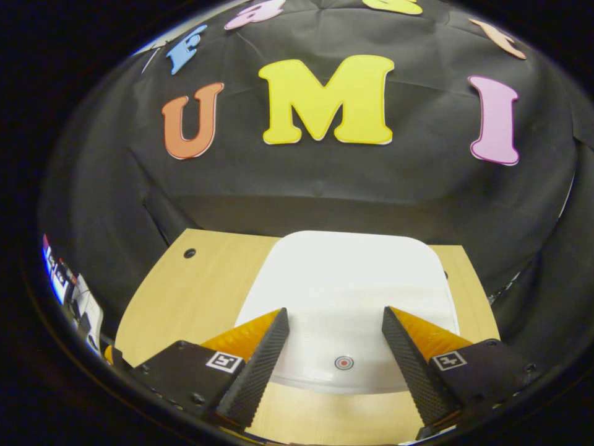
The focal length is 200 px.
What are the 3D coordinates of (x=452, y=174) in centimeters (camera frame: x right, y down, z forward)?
(39.6, -15.1, 38.6)

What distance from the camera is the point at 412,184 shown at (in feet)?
1.486

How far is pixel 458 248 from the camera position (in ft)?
1.714

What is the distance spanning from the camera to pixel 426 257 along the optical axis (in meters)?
0.195

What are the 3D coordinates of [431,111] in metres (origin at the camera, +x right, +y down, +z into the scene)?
(0.300, -0.315, 0.319)

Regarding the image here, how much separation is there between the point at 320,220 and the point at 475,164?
19.68 inches

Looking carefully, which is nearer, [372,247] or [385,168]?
[372,247]

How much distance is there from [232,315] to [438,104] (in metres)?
0.803

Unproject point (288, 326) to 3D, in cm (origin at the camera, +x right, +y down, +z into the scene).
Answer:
(-1.2, 10.2, 15.2)

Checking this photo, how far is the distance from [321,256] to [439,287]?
5.56 inches

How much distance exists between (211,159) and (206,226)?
13.45 inches

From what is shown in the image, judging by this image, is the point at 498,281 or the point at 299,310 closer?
the point at 299,310

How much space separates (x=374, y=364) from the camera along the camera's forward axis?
112 millimetres

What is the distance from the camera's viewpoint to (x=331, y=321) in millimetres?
159

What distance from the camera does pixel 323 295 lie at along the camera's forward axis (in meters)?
0.186

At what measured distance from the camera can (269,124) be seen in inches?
18.83

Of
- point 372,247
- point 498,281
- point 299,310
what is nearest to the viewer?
point 299,310

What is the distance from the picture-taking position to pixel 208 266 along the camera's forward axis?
24.74 inches

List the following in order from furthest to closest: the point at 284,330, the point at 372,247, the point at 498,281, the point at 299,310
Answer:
the point at 498,281
the point at 372,247
the point at 299,310
the point at 284,330

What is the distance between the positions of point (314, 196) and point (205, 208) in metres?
0.445

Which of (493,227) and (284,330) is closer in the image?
(284,330)

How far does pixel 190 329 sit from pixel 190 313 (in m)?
0.063

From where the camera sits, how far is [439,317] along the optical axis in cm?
12.8
